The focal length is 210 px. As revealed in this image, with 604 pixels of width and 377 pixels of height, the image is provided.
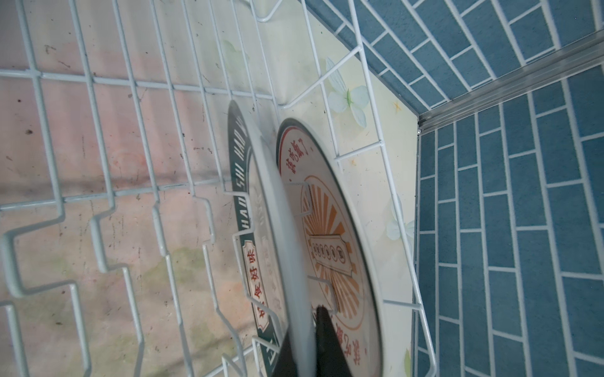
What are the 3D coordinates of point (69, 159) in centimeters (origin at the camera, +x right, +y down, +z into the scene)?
(-17.8, -2.7, 15.9)

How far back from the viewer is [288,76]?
0.288m

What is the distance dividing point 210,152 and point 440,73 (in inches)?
18.10

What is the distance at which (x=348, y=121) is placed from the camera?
347 mm

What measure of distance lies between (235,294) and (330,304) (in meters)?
0.109

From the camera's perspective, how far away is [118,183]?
0.173 m

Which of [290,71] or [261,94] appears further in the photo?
[290,71]

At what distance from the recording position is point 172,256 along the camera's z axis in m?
0.187

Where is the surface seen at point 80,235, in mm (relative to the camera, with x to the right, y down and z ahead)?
(-168, 26, 157)

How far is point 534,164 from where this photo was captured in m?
0.358

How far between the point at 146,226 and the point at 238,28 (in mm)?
230

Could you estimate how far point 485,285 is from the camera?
0.364 metres

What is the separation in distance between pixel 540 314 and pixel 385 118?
0.367 meters

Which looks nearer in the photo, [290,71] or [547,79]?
[290,71]

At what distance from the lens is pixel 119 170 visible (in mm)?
175

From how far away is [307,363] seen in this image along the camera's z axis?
64 mm

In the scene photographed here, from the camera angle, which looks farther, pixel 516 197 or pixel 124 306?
pixel 516 197

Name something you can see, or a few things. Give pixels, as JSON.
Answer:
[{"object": "green plate", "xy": [243, 201]}, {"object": "sunburst plate", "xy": [329, 234]}]
